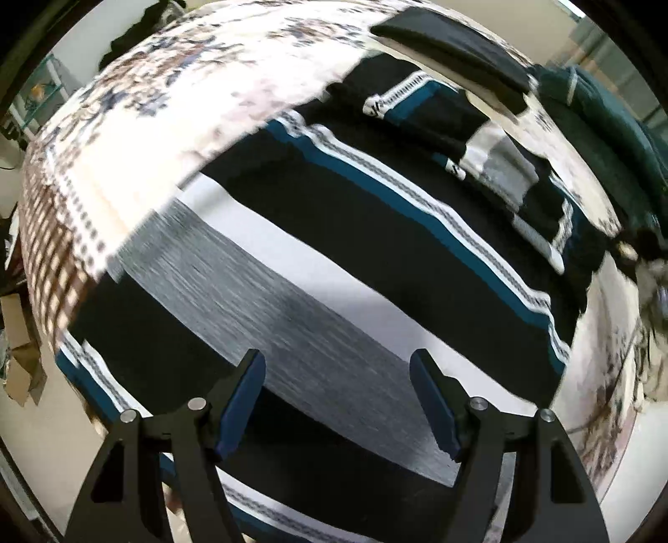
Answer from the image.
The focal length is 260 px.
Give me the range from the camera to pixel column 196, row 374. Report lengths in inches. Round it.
About 6 in.

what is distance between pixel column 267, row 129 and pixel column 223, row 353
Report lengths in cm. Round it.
approx 21 cm

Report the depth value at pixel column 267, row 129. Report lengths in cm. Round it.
Somewhere near 22 cm.

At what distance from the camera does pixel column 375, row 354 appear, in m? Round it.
Maybe 0.19 m.

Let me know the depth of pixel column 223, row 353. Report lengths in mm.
Around 166 mm.

